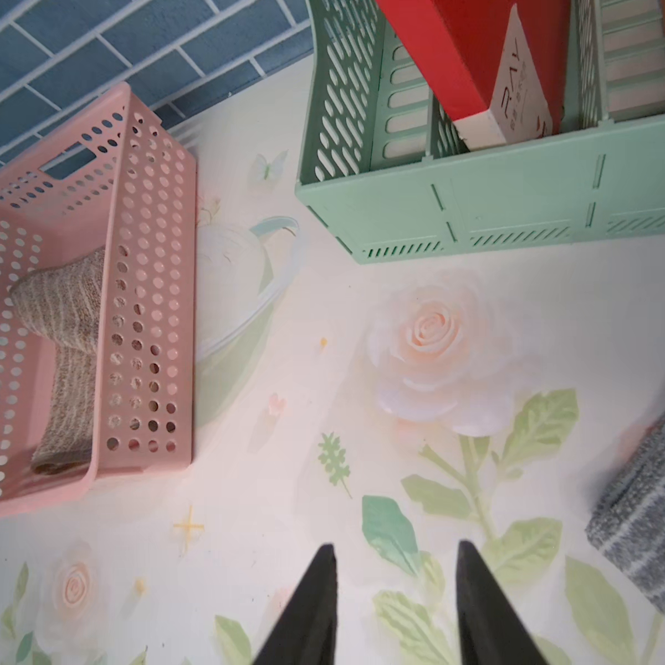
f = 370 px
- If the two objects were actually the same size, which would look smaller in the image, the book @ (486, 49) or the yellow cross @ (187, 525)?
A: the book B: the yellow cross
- B
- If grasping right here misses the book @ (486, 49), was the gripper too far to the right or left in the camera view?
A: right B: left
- B
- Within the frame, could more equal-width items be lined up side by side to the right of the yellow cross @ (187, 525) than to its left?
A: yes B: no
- A
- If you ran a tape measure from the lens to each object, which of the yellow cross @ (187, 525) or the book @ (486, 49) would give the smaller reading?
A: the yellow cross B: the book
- B
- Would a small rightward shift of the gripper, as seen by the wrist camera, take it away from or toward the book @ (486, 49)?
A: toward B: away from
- A
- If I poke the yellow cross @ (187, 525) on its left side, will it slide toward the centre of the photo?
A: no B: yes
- B
